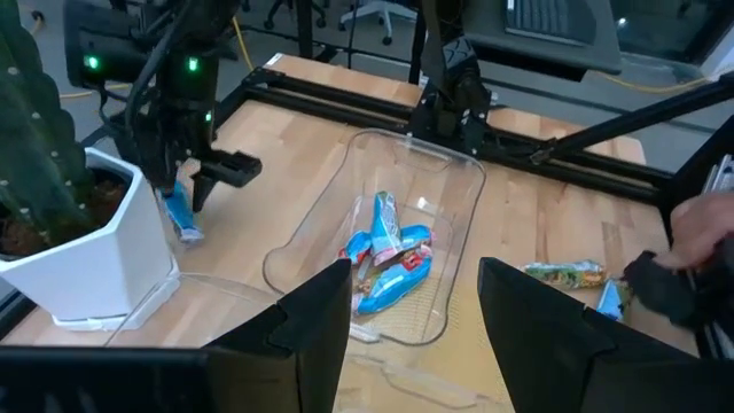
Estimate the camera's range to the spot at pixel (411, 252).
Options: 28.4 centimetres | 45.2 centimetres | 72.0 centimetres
45.2 centimetres

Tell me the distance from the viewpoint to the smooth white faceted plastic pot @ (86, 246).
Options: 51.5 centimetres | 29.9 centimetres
29.9 centimetres

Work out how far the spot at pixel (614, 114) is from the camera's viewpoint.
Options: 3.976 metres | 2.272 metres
2.272 metres

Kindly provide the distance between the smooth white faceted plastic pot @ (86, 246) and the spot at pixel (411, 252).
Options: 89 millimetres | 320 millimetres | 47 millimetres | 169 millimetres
320 millimetres

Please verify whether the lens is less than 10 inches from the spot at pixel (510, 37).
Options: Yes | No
No

